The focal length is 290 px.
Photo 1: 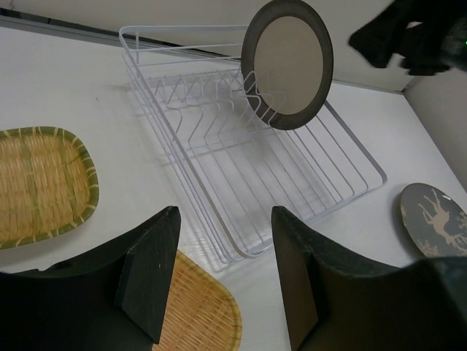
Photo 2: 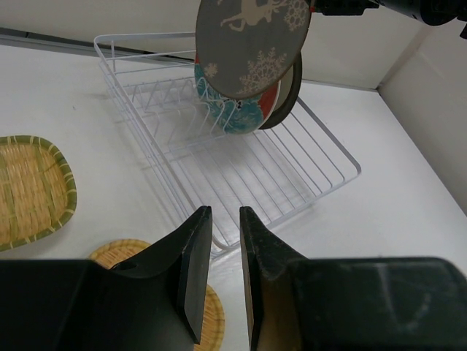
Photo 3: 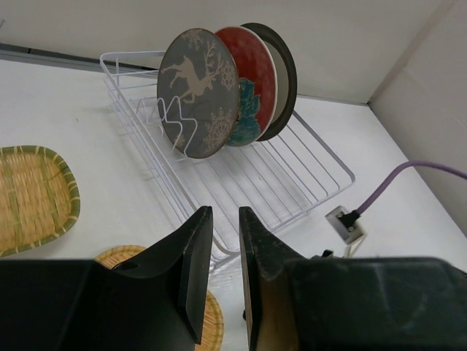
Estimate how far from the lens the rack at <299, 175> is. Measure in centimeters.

About 63.3 cm

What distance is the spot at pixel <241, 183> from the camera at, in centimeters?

About 56.1 cm

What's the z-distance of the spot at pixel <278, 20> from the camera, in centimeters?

About 68.6 cm

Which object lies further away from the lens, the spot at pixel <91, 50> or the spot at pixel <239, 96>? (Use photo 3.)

The spot at pixel <91, 50>

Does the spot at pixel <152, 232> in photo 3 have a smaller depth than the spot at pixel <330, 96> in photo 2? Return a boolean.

True

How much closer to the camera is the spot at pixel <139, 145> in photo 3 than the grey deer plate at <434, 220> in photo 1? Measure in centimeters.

8.3 cm

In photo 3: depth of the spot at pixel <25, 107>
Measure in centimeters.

About 49.5 cm

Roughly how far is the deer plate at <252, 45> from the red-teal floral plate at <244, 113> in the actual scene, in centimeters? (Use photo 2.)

About 12.9 cm

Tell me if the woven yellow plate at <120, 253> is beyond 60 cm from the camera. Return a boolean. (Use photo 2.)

False

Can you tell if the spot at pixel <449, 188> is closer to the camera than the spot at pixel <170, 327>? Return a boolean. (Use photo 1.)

False

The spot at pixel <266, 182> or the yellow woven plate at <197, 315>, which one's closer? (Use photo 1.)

The yellow woven plate at <197, 315>

